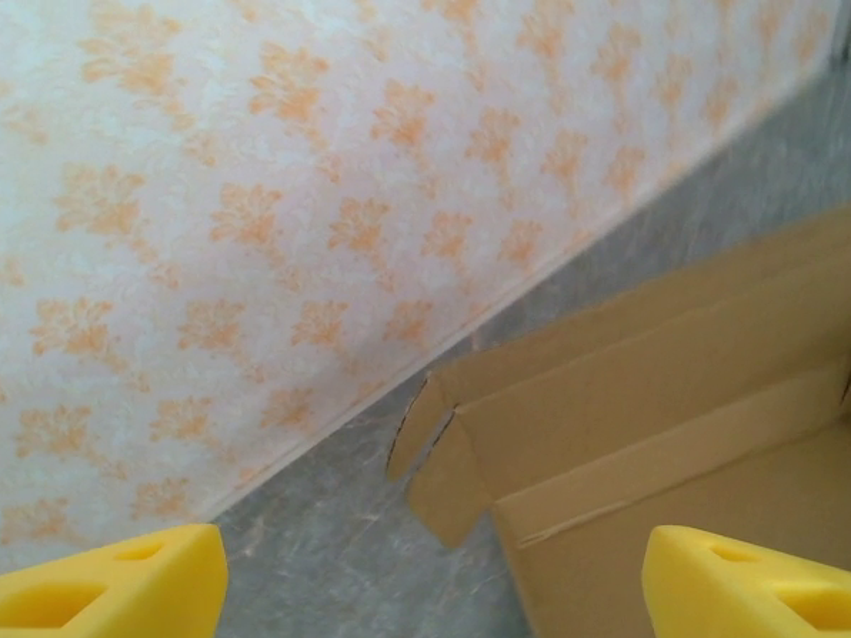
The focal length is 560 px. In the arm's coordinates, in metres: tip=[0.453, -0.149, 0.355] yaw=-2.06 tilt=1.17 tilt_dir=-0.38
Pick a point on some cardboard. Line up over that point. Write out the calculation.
Cardboard: at (716, 398)
Going straight down, the gripper lands: below the image
Offset right in the image ≈ 0.124 m
Offset up in the image ≈ 0.180 m
Image right, in the arm's axes = (cos(yaw), sin(yaw)) = (cos(-2.06), sin(-2.06)) = (-0.470, -0.883)
Image up, in the arm's axes = (-sin(yaw), cos(yaw)) = (0.883, -0.470)
Move = offset right · image right + offset up · image up = 0.124 · (-0.470, -0.883) + 0.180 · (0.883, -0.470) = (0.101, -0.194) m
Goal = tip + move = (0.453, -0.149) + (0.101, -0.194) = (0.554, -0.343) m
Distance to move = √(0.101² + (-0.194)²) = 0.219 m
Already lined up (within 0.02 m)? 0.219 ≥ 0.02, so no
